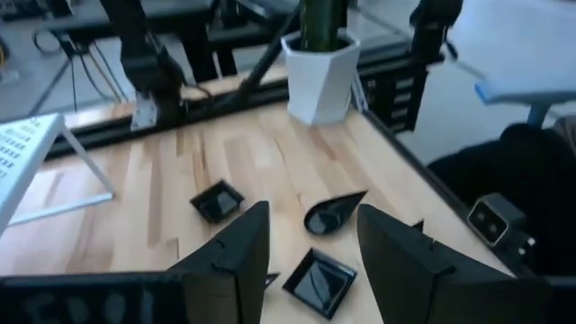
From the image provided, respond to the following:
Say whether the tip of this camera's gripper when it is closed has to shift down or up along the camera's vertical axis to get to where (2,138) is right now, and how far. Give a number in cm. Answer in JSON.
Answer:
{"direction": "up", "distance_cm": 5.0}

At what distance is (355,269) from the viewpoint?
1.121ft

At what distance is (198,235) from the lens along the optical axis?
0.401 m

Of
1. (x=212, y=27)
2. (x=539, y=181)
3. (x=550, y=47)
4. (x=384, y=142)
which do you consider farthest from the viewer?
(x=550, y=47)

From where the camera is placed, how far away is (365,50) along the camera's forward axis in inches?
29.37

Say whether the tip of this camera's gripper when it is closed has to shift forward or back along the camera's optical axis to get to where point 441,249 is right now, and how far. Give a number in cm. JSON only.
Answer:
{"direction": "back", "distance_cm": 3.9}

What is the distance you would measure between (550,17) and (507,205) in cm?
370.8

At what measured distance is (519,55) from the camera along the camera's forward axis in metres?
2.355

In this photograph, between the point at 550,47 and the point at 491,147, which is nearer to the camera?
the point at 491,147

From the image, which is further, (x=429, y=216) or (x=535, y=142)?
(x=535, y=142)

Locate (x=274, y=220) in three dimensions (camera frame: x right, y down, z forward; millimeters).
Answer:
(-23, 77, 407)

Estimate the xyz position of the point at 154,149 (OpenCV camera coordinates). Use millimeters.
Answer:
(-261, -28, 557)

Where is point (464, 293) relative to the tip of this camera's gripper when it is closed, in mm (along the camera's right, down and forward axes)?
(21, 4, -58)

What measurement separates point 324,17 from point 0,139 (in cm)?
45.8

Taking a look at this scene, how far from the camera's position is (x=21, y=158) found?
30.7 cm

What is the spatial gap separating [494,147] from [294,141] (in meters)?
0.605

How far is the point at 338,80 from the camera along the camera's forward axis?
50.5 cm

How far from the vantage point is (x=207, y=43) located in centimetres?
84.4

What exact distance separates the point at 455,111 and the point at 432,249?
2129 millimetres

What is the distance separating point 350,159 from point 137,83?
1.327 feet

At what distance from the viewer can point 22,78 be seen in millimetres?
3062

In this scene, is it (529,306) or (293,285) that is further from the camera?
(293,285)

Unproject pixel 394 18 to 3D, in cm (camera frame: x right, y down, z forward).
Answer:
(111.5, -156.6, 310.1)

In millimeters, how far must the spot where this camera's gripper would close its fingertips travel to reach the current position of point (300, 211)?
308

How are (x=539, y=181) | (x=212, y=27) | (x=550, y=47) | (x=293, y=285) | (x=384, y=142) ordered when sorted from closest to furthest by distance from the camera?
(x=293, y=285), (x=384, y=142), (x=539, y=181), (x=212, y=27), (x=550, y=47)

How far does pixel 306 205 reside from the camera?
1.377ft

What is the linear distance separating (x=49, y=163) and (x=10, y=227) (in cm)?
15.4
